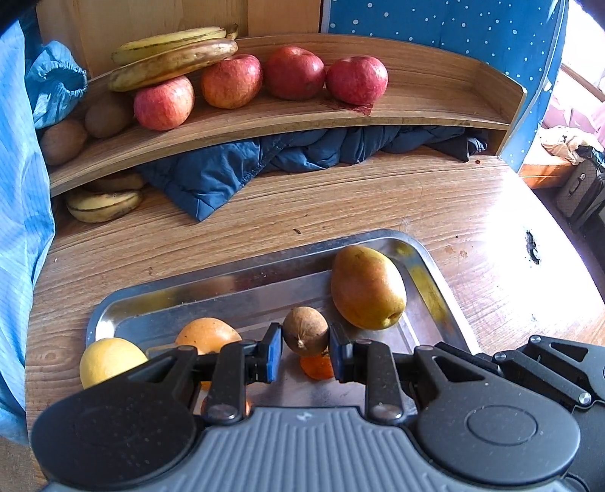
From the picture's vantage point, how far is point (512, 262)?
254 mm

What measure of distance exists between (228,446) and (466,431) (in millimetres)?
53

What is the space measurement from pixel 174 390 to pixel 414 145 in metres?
0.383

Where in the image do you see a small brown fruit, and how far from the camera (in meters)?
(305, 330), 0.136 meters

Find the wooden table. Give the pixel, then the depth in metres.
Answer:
[340,201], 0.287 metres

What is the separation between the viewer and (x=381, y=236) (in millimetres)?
244

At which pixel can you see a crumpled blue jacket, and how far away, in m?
[235,167], 0.265 m

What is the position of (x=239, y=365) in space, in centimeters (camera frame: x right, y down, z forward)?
(-2.1, 3.2, 8.1)

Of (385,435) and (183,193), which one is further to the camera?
(183,193)

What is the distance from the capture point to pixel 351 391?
184mm

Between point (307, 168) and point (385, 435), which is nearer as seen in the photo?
point (385, 435)

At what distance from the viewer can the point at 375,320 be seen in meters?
0.179

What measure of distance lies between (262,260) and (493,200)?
1.011ft

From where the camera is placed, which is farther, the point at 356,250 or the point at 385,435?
the point at 356,250

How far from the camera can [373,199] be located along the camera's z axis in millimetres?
291

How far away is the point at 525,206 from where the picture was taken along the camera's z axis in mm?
310

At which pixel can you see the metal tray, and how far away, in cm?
[427,265], 23.1 cm

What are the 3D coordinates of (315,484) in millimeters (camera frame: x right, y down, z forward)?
(2, 41, 39)

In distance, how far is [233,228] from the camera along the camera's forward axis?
0.856ft

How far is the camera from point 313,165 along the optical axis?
0.307 m

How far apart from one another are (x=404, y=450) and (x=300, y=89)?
307 millimetres
